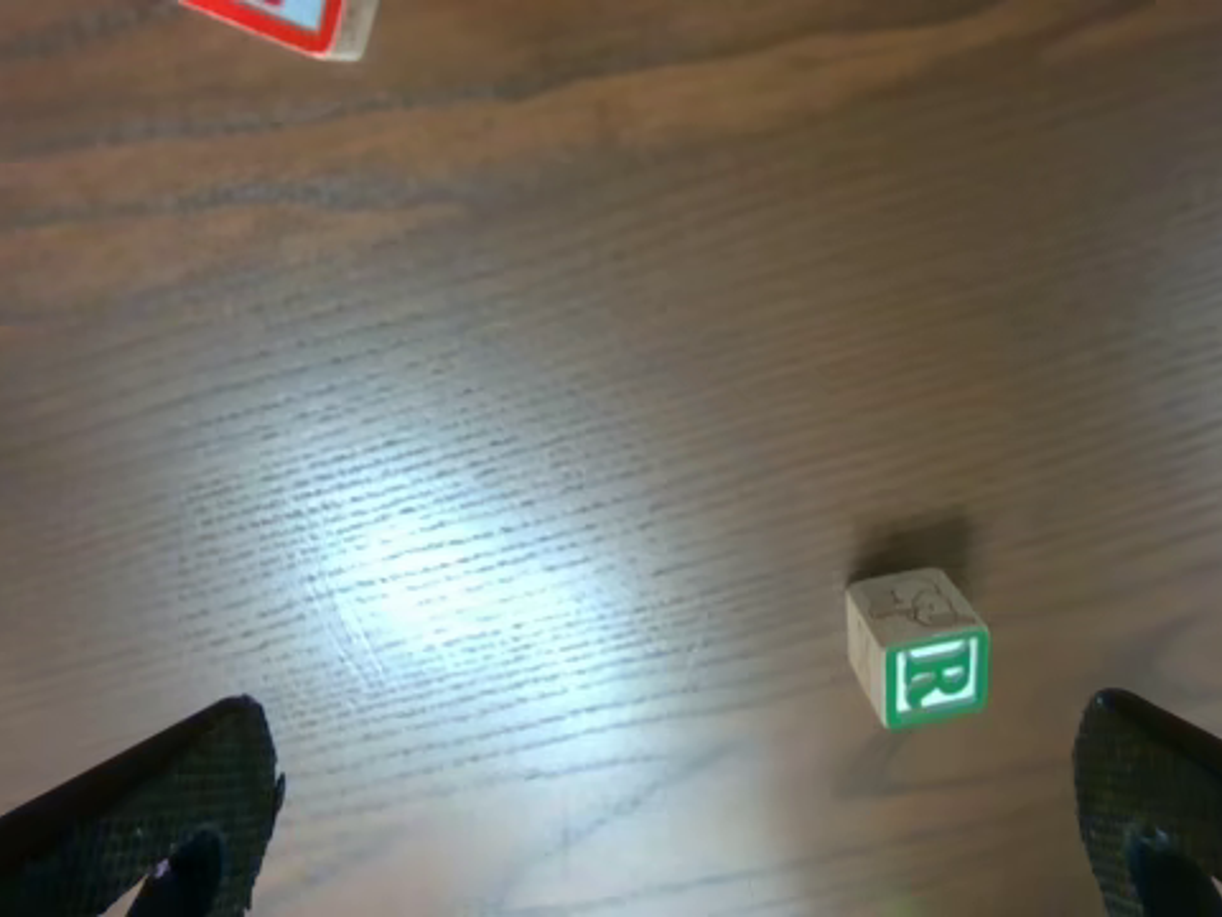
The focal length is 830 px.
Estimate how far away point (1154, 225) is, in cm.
21.2
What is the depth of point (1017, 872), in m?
0.32
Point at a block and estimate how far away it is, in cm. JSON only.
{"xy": [917, 635], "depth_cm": 22.3}
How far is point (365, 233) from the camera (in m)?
0.19
